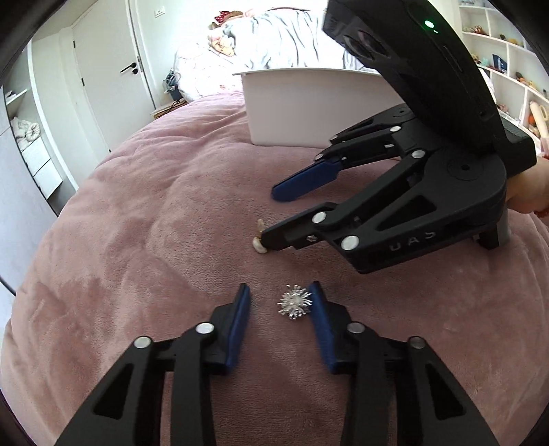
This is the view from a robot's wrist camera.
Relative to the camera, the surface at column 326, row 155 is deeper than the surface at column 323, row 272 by 22 mm.
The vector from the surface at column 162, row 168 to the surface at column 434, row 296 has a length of 279 mm.
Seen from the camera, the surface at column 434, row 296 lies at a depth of 97 mm.
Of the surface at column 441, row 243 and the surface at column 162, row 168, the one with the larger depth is the surface at column 162, row 168.
